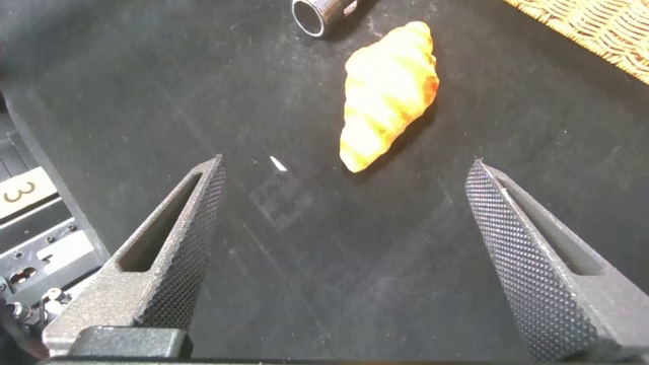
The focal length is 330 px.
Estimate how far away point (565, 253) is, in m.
0.08
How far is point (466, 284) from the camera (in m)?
0.26
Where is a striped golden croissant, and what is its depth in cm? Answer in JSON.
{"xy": [392, 81], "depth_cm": 27.6}
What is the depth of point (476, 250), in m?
0.27
